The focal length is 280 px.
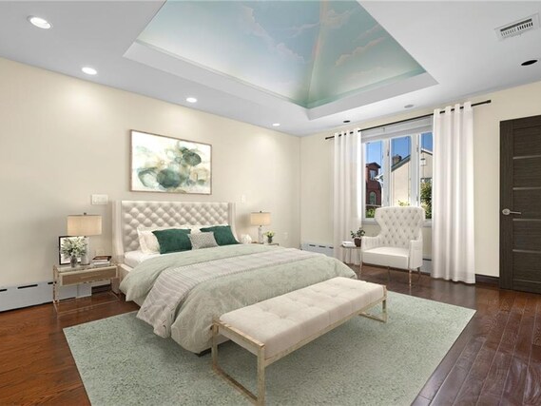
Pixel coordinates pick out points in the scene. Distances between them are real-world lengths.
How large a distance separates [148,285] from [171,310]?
0.58m

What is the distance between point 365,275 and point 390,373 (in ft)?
10.0

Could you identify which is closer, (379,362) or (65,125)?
(379,362)

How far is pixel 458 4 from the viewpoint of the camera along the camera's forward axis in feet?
8.19

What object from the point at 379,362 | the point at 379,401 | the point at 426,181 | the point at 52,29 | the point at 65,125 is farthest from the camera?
the point at 426,181

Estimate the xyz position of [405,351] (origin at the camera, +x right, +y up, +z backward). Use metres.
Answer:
(1.11, -1.23, -2.34)

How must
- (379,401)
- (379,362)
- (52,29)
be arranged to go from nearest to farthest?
1. (379,401)
2. (379,362)
3. (52,29)

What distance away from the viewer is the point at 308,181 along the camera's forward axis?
6766 mm

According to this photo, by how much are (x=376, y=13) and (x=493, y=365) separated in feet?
10.2

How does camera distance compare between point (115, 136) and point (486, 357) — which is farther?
point (115, 136)

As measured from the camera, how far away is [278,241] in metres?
6.42

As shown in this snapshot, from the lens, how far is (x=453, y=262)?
4.59 meters

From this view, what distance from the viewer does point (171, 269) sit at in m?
2.69

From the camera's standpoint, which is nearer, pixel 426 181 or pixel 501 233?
pixel 501 233

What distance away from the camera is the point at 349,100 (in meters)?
4.90

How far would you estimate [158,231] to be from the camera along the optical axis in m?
3.78

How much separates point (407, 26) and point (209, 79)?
2.49 m

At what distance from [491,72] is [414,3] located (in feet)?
6.69

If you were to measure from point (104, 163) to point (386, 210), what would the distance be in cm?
483

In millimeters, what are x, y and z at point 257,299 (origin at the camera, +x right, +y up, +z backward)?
(-120, -847, -2409)

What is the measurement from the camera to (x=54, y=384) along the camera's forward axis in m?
1.81

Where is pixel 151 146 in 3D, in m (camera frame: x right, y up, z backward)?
(-1.88, 0.89, -4.28)

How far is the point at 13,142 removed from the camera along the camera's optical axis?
3143 millimetres
